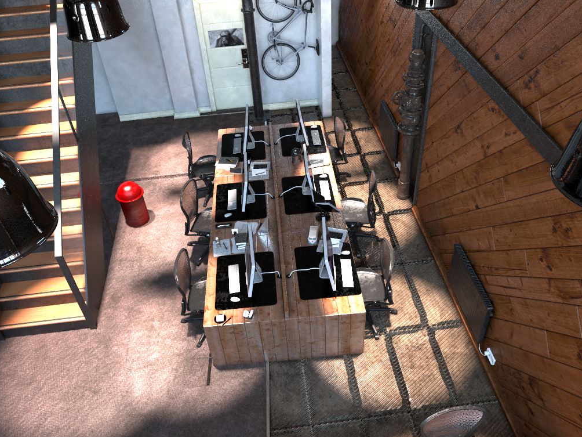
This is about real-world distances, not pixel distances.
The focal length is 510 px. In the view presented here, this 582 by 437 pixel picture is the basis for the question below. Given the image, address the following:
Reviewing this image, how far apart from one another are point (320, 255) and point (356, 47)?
628 centimetres

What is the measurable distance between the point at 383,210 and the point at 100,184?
480 cm

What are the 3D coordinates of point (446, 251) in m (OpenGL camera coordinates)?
(2.02, -0.43, -6.67)

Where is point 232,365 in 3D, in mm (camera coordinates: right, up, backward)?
(-672, -1692, -5934)

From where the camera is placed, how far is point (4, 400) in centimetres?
574

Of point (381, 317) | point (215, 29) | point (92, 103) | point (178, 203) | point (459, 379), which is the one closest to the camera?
point (459, 379)

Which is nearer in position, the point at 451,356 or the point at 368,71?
the point at 451,356

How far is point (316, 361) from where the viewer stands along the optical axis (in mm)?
5921

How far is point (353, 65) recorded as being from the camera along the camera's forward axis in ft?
37.3

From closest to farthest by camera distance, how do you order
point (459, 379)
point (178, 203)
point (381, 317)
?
point (459, 379)
point (381, 317)
point (178, 203)

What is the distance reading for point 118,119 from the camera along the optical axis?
10560 millimetres

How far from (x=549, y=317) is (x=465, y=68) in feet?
8.82

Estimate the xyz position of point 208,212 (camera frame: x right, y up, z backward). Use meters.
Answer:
(-1.18, 0.09, -7.34)

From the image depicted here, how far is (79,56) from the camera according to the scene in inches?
276

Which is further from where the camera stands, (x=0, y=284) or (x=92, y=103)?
(x=92, y=103)

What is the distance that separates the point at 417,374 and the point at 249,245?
235 centimetres

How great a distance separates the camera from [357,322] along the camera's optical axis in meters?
5.59

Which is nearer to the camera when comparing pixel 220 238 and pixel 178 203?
pixel 220 238

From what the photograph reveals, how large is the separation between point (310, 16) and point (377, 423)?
7182mm

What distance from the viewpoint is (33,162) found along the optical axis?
661cm

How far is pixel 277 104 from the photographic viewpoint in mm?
10509

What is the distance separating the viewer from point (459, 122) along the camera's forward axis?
18.9ft

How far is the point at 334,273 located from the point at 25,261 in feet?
12.8
